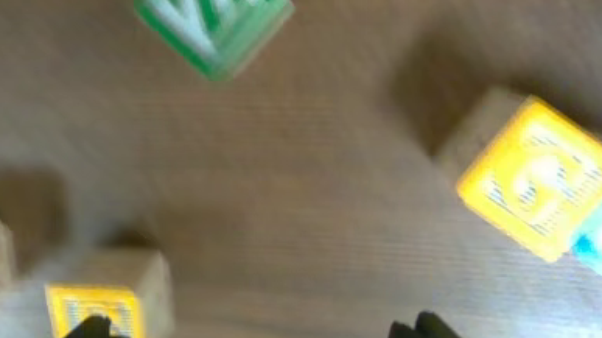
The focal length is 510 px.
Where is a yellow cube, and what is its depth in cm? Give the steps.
Pixel: (546, 172)
Edge pixels: (501, 230), (581, 128)
Apparent size = sqrt((581 - 501)^2 + (230 - 128)^2) = 130 px
Real size ≈ 3.2 cm
Distance from the camera = focal length * real size / apparent size = 510 * 3.2 / 130 = 12.6 cm
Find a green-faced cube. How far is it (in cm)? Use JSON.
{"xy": [213, 5], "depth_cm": 13.1}
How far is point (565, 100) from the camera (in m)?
0.151
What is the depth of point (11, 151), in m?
0.187
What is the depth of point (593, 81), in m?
0.148
